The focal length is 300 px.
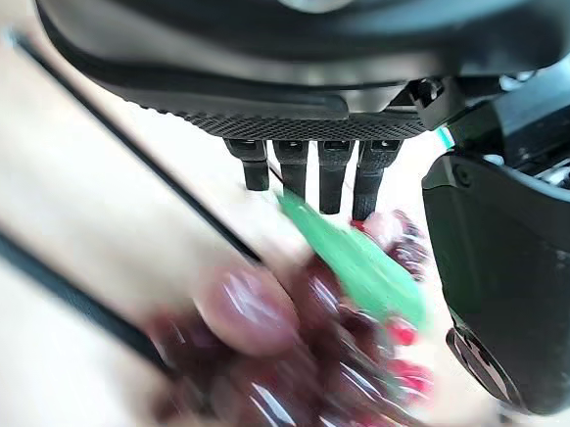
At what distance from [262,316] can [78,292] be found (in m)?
0.075

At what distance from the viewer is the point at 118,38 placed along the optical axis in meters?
0.052

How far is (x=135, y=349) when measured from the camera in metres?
0.126

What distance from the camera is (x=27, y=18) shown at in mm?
151

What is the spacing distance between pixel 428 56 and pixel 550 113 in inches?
0.98

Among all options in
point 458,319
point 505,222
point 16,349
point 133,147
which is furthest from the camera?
point 133,147

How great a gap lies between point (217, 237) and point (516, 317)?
149 millimetres

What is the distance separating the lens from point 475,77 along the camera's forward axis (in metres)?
0.050

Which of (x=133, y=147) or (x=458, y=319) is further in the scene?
(x=133, y=147)

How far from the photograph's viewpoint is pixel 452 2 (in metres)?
0.040

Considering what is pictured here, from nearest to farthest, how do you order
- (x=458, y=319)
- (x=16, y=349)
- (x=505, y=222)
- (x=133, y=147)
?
(x=505, y=222) < (x=458, y=319) < (x=16, y=349) < (x=133, y=147)

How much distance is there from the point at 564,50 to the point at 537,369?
6.3cm

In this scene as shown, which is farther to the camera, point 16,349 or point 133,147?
point 133,147

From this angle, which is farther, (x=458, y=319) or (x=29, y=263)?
(x=29, y=263)

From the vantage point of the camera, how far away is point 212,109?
65 mm

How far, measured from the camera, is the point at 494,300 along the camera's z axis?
0.061 m

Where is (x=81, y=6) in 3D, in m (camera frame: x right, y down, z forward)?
(-0.029, -0.030, 0.047)

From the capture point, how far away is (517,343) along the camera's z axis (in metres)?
0.060

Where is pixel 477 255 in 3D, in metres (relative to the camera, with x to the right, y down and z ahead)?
(0.042, 0.009, 0.061)

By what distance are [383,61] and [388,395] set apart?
4.68 inches

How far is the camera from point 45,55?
151 mm

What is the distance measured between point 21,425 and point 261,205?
0.508 ft

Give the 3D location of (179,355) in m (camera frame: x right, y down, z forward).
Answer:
(-0.044, 0.060, 0.125)
